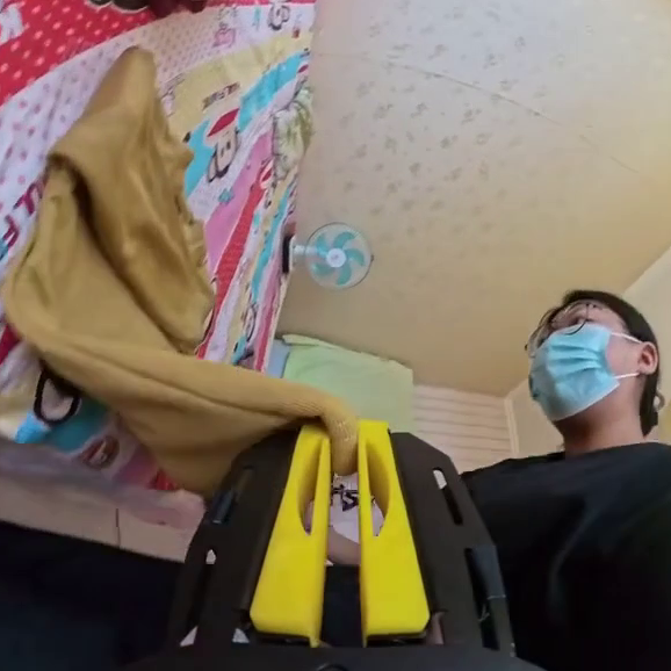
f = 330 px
Tell me the depth offset from the spot at pixel (x=326, y=213) to the spot at pixel (x=394, y=358).
[A] 9.21m
[B] 4.42m
[C] 2.12m
[D] 1.01m
[D]
Find the depth of the spot at pixel (x=510, y=445).
[A] 0.48m
[B] 3.02m
[C] 1.64m
[D] 0.89m
[B]
Depth check: which is nearer the camera, the spot at pixel (x=568, y=222) or the spot at pixel (x=416, y=323)?
[A] the spot at pixel (x=416, y=323)
[B] the spot at pixel (x=568, y=222)
[B]
Which is nearer to the camera, would you say: the spot at pixel (x=340, y=261) or the spot at pixel (x=441, y=271)?
[A] the spot at pixel (x=441, y=271)
[B] the spot at pixel (x=340, y=261)
[B]
How far from the spot at pixel (x=416, y=323) is the spot at pixel (x=326, y=213)?
[A] 3.75m
[B] 1.72m
[C] 1.17m
[D] 2.54m
[C]
